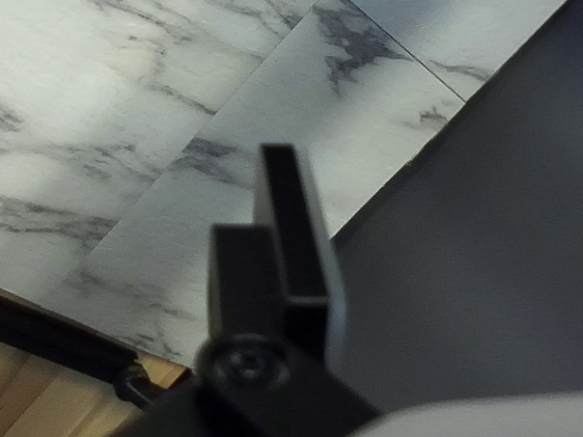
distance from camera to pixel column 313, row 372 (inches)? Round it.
That's 4 inches.
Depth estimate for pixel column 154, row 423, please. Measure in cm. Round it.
10 centimetres or so.
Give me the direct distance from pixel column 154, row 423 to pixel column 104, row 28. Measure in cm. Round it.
That's roughly 43 centimetres.
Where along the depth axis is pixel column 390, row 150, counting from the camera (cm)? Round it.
Somewhere near 67 centimetres.
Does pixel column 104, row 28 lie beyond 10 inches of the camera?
Yes
